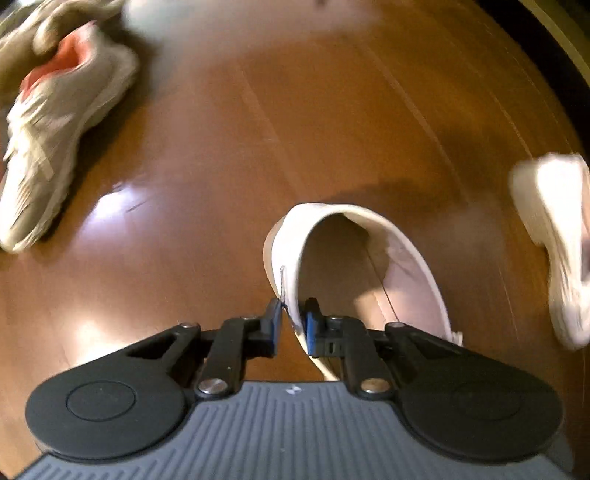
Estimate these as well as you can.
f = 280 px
Which would the camera see as farther away: point (140, 311) or point (139, 65)?
Answer: Point (139, 65), by depth.
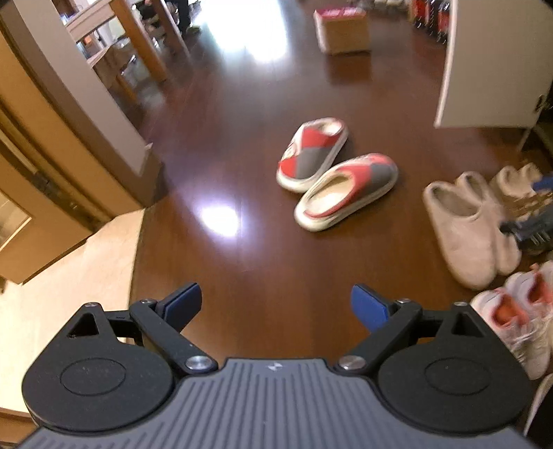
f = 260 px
Which would the camera see as farther away: the wooden floor near (241, 277) or point (386, 127)?
Answer: Point (386, 127), by depth.
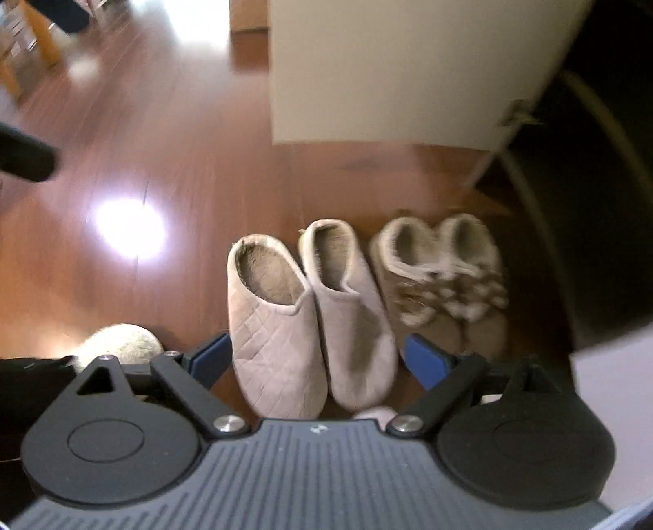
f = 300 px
Which would the camera see as farther away: the wooden floor near (163, 204) or the quilted grey slippers near (309, 318)?
Answer: The wooden floor, by depth.
